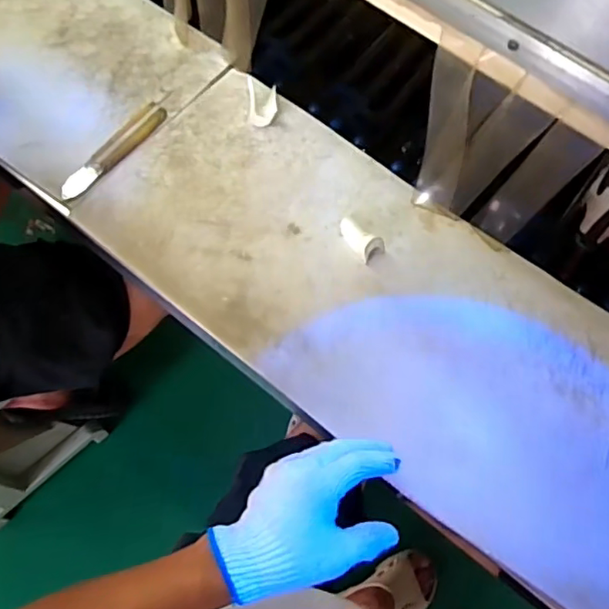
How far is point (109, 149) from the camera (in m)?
0.692
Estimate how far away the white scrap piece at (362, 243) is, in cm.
66.8
